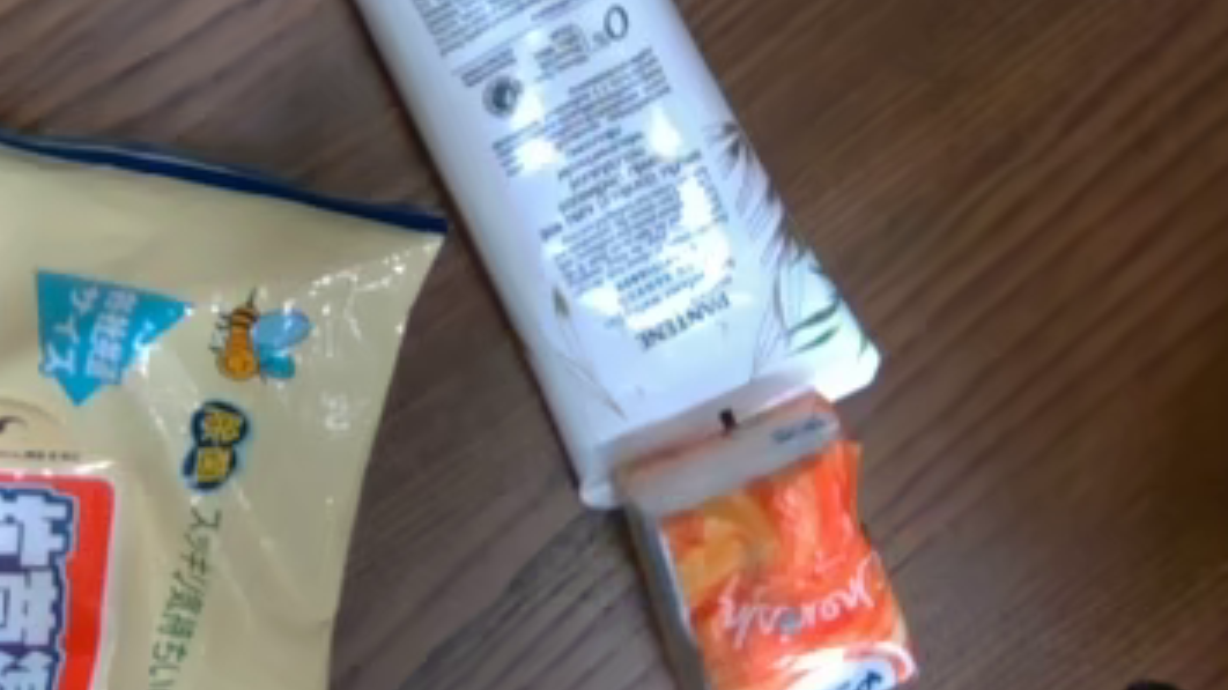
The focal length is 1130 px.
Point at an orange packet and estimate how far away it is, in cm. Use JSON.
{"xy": [764, 566], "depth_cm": 24.5}
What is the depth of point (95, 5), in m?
0.238
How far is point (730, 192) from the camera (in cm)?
23.2
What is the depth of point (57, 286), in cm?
21.0
